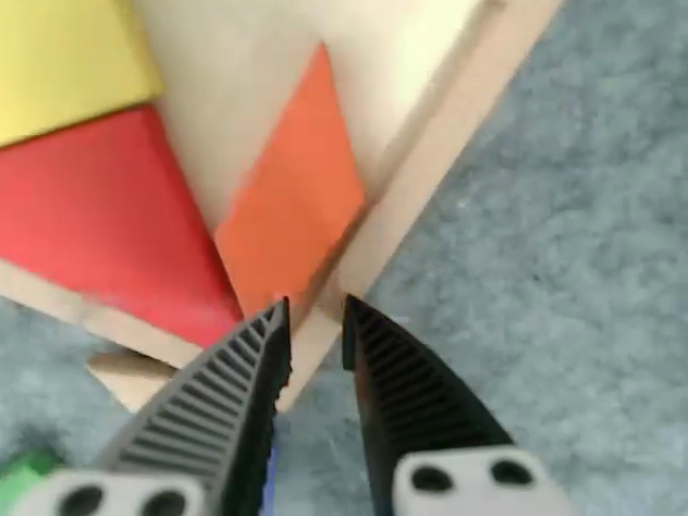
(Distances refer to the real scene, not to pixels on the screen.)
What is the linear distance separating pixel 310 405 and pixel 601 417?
3.38 inches

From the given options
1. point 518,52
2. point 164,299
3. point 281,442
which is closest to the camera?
point 518,52

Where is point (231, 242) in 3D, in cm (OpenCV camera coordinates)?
(-2.5, -0.3, 10.9)

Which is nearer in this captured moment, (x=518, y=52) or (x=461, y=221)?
(x=518, y=52)

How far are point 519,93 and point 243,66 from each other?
5.9 centimetres

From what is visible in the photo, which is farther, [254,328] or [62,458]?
[62,458]

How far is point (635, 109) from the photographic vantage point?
110 mm

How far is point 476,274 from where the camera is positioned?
0.127m

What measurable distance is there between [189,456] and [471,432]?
0.151ft

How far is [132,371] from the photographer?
0.128 metres

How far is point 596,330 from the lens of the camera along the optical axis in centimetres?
13.5

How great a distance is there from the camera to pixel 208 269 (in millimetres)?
115

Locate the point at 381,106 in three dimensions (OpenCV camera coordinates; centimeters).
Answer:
(0.8, -3.3, 10.6)

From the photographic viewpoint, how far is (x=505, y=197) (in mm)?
118

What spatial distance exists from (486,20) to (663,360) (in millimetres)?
106

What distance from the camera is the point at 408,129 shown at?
10.7 centimetres

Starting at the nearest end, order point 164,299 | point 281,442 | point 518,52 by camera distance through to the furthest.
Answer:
point 518,52 → point 164,299 → point 281,442

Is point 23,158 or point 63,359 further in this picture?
point 63,359

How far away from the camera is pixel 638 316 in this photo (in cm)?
13.3

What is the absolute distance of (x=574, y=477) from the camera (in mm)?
160

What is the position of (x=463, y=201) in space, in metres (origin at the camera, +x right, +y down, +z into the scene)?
(0.028, -0.013, 0.118)

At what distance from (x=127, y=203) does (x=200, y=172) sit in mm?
17
